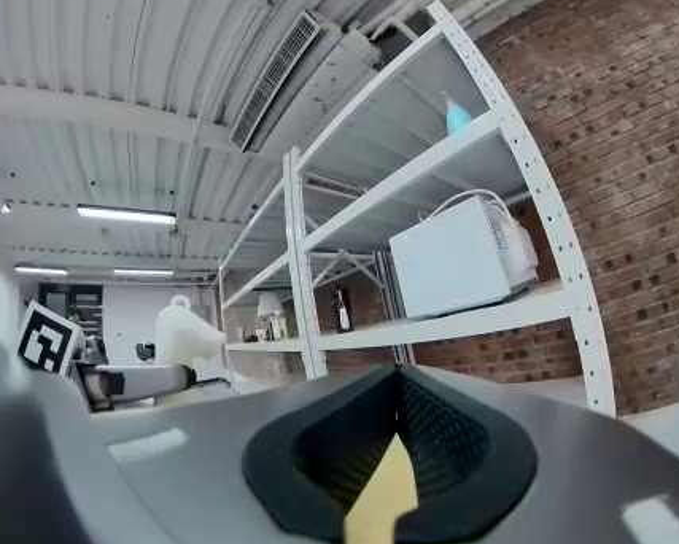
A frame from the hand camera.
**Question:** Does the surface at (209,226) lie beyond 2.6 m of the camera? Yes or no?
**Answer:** Yes

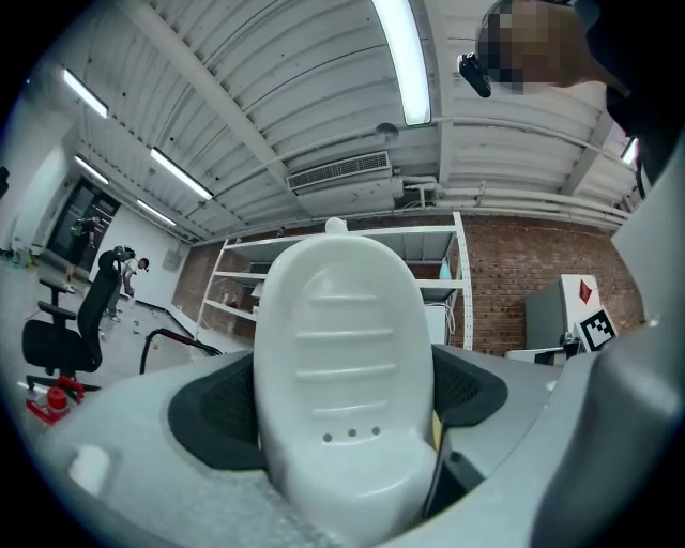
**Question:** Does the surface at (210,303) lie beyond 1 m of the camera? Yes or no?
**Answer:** Yes

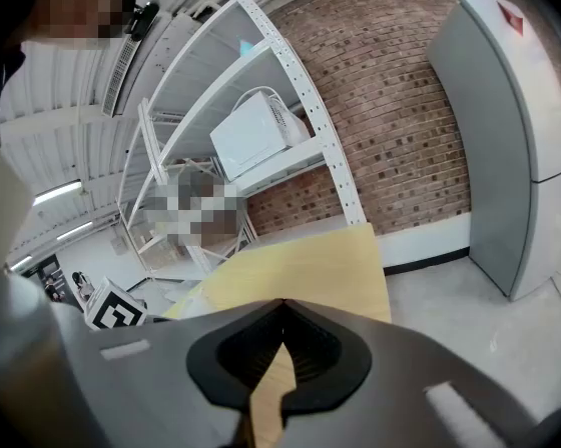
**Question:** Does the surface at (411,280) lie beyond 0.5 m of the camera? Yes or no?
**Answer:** Yes

